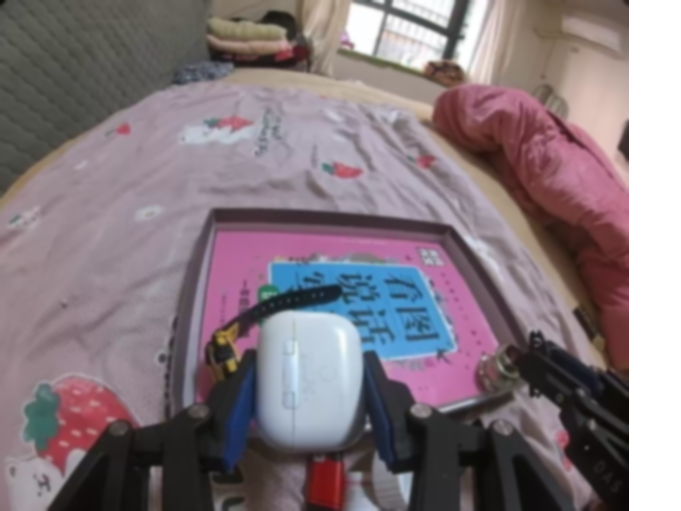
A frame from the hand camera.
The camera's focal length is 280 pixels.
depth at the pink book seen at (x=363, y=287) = 27.0 cm
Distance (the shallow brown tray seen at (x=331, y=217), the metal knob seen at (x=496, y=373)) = 23.6 cm
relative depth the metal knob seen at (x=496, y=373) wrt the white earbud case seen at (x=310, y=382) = 9.5 cm
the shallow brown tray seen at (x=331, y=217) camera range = 31.6 cm
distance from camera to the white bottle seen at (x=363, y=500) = 12.1 cm
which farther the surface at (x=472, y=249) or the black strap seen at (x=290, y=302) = the surface at (x=472, y=249)
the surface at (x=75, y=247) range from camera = 23.0 cm
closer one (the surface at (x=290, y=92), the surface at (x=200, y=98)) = the surface at (x=200, y=98)
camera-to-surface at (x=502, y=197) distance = 62.2 cm
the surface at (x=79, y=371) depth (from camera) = 14.8 cm
